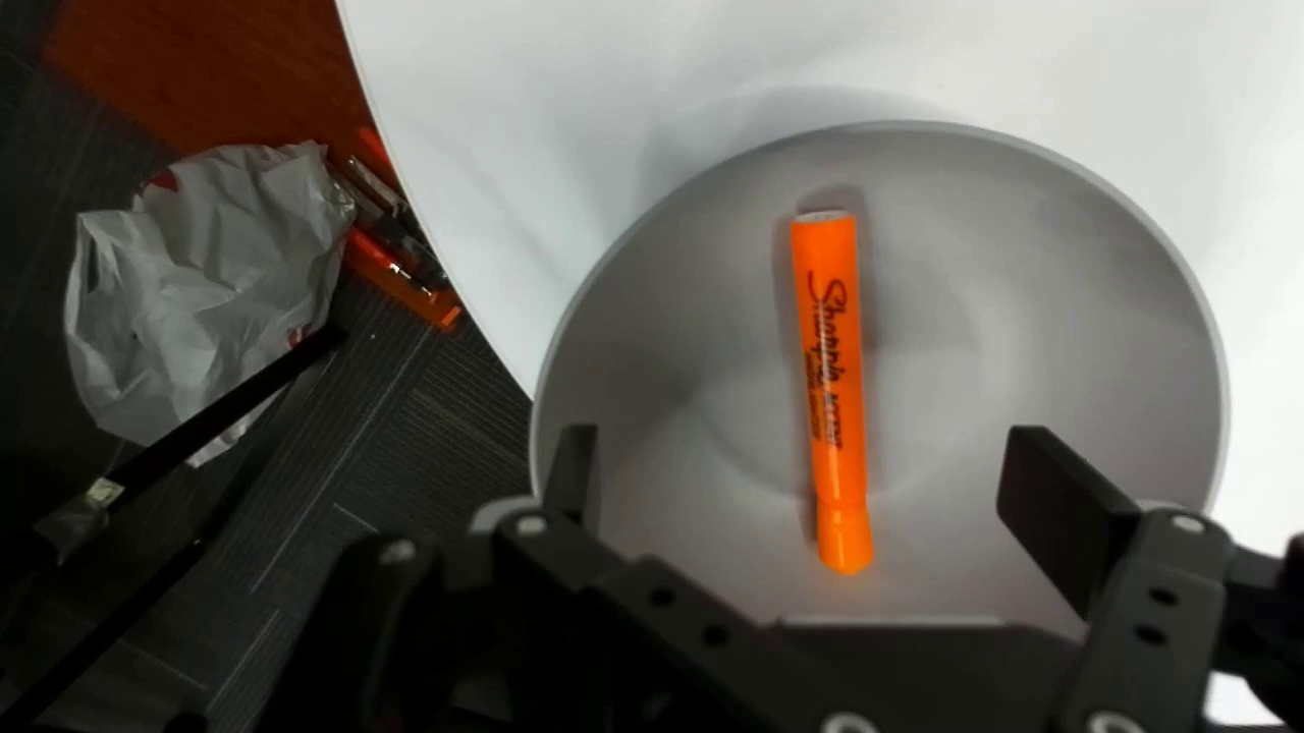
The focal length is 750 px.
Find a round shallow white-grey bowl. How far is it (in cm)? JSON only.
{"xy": [1034, 314], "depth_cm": 22.5}
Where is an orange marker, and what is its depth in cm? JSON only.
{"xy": [821, 230], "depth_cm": 20.7}
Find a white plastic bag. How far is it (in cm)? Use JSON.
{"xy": [206, 268], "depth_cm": 76.0}
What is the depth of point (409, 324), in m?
1.012
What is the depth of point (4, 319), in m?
1.073
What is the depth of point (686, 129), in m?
0.225
